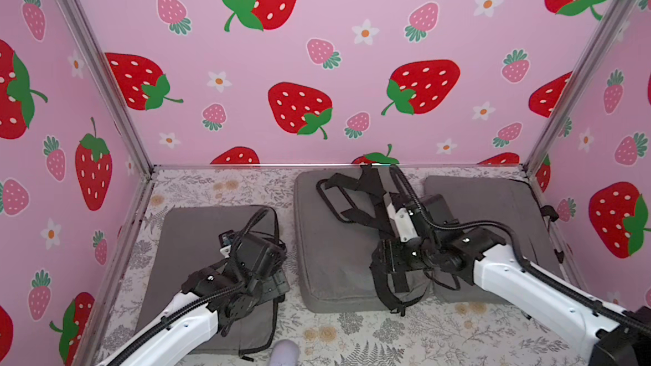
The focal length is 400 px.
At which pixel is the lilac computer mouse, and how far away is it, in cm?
(283, 357), 85.7 cm
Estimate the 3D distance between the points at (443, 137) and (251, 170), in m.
0.585
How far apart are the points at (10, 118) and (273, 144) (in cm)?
63.9
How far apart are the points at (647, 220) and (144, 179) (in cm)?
130.2
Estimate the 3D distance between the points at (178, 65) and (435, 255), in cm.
78.0
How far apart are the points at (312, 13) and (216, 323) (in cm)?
71.4
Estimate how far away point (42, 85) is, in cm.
78.6
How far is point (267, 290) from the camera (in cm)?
74.3
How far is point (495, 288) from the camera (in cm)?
57.4
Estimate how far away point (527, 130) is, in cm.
117.2
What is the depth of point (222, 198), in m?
1.165
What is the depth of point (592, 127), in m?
1.016
